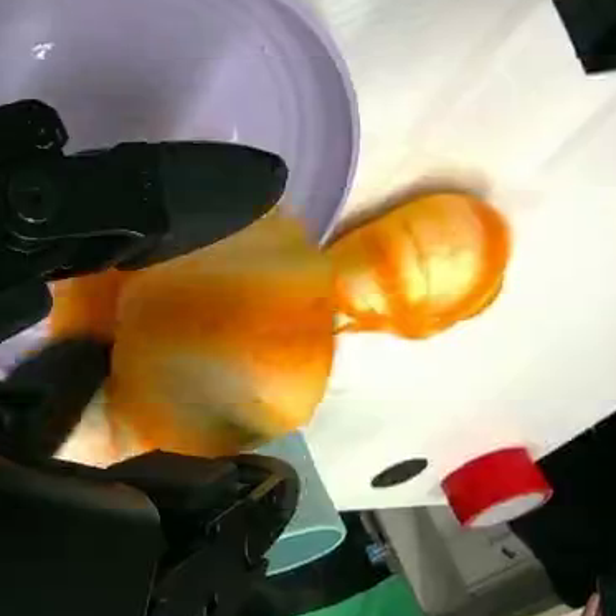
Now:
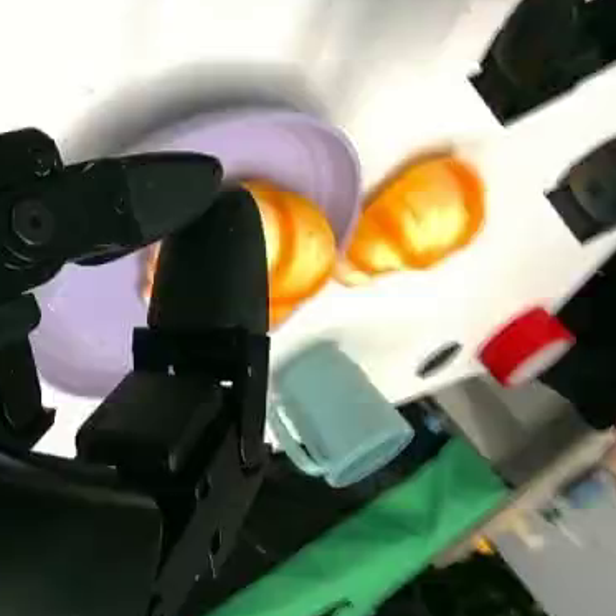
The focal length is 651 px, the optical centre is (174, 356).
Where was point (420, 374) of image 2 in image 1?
[374, 485]
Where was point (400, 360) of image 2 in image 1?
[356, 458]
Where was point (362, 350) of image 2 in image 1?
[316, 428]
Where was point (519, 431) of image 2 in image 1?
[460, 588]
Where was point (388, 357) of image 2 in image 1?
[344, 448]
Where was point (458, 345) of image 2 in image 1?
[424, 463]
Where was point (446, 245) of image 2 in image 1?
[448, 303]
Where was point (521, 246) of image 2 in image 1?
[525, 364]
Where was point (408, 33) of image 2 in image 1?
out of view
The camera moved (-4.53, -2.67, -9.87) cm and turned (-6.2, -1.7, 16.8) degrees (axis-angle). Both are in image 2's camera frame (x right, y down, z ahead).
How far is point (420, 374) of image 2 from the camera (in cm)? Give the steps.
In image 1: (374, 485)
Lens distortion: small
Without the rotation = (374, 485) rotated by (6.2, 1.7, -16.8) degrees = (412, 349)
Shift in y = 349 − 374 = -25 px
Pixels from centre = 349 − 356 = -7 px
Depth = (focal length × move down − pixels from centre × move ahead) / shift = (651 × (-2.67) − (-7) × (-9.87)) / (-25) = (-1738.17 − 69.09) / (-25) = -1807.26 / (-25) = 72.3 cm
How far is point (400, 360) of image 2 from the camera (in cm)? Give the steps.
In image 1: (356, 458)
Lens distortion: small
Without the rotation = (356, 458) rotated by (6.2, 1.7, -16.8) degrees = (387, 329)
Shift in y = 329 − 360 = -31 px
Pixels from centre = 329 − 356 = -27 px
Depth = (focal length × move down − pixels from centre × move ahead) / shift = (651 × (-2.67) − (-27) × (-9.87)) / (-31) = (-1738.17 − 266.49) / (-31) = -2004.66 / (-31) = 64.7 cm
